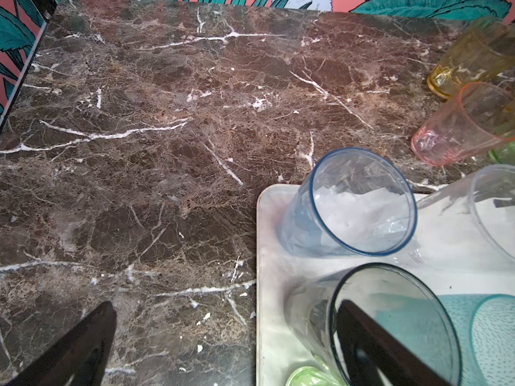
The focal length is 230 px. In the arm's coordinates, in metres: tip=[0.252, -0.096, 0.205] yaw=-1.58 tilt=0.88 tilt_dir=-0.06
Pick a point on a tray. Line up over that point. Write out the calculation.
Tray: at (282, 270)
Going straight down, the gripper lands at: (211, 299)
Gap right in the image ≈ 0.090 m
Gap up in the image ≈ 0.030 m
Image right, in the arm's axes = (cos(yaw), sin(yaw)) = (cos(-1.58), sin(-1.58)) = (-0.009, -1.000)
Image up, in the arm's axes = (-sin(yaw), cos(yaw)) = (1.000, -0.009)
Move = gap right × image right + gap up × image up = 0.090 × (-0.009, -1.000) + 0.030 × (1.000, -0.009) = (0.029, -0.090) m
Target = tip + move = (0.252, -0.096) + (0.029, -0.090) = (0.281, -0.186) m
Distance to move = √(0.029² + (-0.090)²) = 0.095 m
Already lined up (within 0.02 m)? 0.095 ≥ 0.02, so no
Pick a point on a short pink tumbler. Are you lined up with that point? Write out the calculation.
Short pink tumbler: at (470, 130)
Going straight down, the gripper lands at: (211, 299)
Gap right in the image ≈ 0.316 m
Gap up in the image ≈ 0.177 m
Image right, in the arm's axes = (cos(yaw), sin(yaw)) = (cos(-1.58), sin(-1.58)) = (-0.009, -1.000)
Image up, in the arm's axes = (-sin(yaw), cos(yaw)) = (1.000, -0.009)
Move = gap right × image right + gap up × image up = 0.316 × (-0.009, -1.000) + 0.177 × (1.000, -0.009) = (0.174, -0.318) m
Target = tip + move = (0.252, -0.096) + (0.174, -0.318) = (0.426, -0.414) m
Distance to move = √(0.174² + (-0.318)²) = 0.362 m
Lined up (within 0.02 m)? 0.362 ≥ 0.02, so no
